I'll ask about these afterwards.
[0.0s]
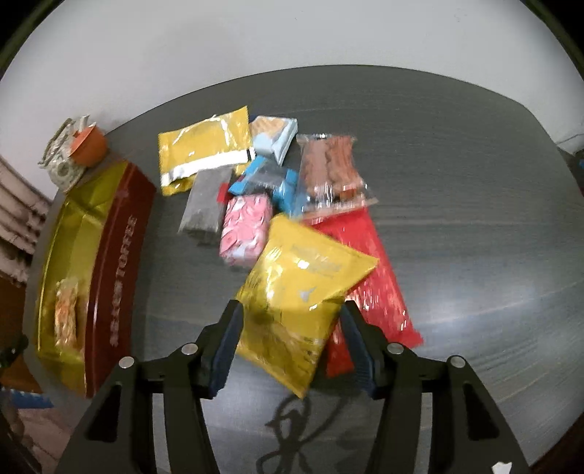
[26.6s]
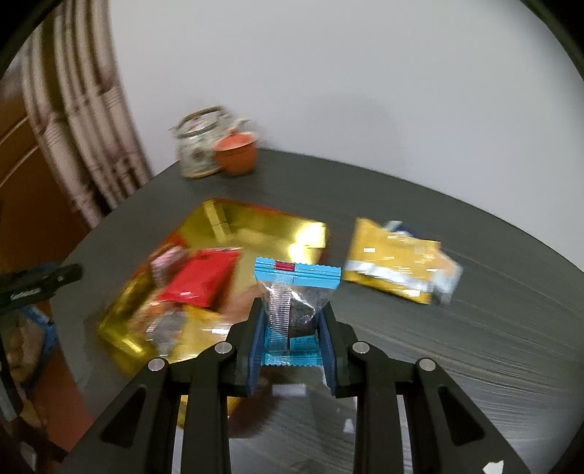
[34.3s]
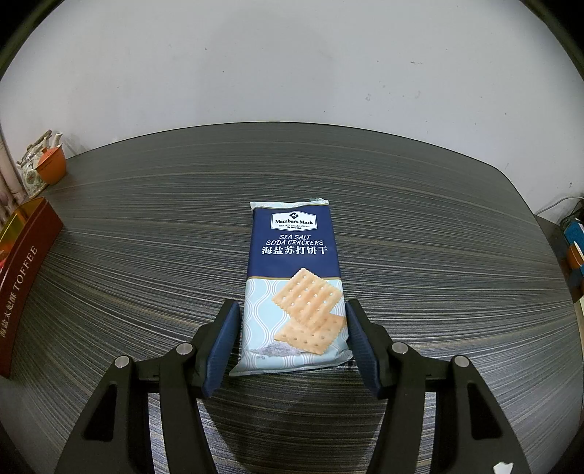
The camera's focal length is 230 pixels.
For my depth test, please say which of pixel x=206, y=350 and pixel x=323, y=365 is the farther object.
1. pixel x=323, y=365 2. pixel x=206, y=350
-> 1
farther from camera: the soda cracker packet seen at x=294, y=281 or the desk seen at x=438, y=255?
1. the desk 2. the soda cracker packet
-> 1
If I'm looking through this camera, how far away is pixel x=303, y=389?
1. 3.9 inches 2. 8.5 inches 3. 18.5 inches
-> 1
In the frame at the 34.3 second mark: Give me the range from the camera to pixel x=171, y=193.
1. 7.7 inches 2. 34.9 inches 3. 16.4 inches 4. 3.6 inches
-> 1
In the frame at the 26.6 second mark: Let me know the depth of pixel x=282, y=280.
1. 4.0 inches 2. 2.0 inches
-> 1
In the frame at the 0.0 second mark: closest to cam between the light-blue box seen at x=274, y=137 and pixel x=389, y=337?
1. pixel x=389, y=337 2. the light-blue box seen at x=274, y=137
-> 1
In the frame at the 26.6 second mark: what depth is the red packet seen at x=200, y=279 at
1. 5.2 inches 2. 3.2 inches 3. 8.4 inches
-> 3
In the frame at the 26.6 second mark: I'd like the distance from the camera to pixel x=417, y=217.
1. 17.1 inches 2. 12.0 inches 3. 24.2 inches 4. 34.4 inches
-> 2
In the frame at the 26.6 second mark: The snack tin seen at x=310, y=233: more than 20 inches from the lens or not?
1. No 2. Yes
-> 1
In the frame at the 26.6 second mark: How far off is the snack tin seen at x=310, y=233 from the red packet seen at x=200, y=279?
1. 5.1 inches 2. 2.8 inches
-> 1
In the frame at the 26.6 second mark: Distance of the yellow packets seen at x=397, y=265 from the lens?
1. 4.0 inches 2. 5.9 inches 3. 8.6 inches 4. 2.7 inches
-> 3
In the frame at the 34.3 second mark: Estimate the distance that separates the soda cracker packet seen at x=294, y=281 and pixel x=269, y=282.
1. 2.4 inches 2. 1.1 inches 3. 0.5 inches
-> 3
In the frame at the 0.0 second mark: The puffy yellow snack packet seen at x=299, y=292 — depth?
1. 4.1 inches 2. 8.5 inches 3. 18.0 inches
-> 1
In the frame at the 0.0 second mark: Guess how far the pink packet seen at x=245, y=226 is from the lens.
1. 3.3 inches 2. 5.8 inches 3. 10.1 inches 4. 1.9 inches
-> 2
